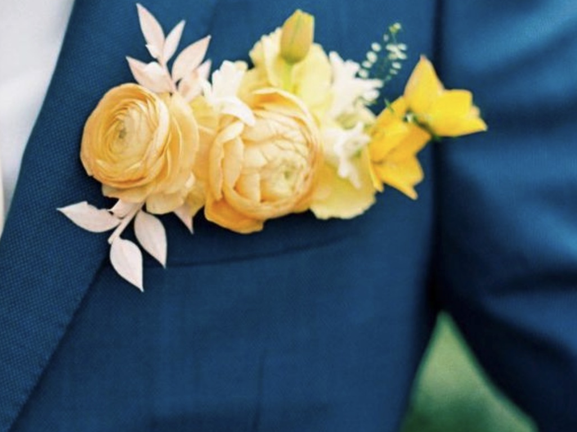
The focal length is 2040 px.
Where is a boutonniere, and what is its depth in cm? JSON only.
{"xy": [255, 136], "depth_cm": 89.9}
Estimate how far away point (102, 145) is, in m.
0.898
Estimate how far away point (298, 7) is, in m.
0.938
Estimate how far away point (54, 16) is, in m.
0.948
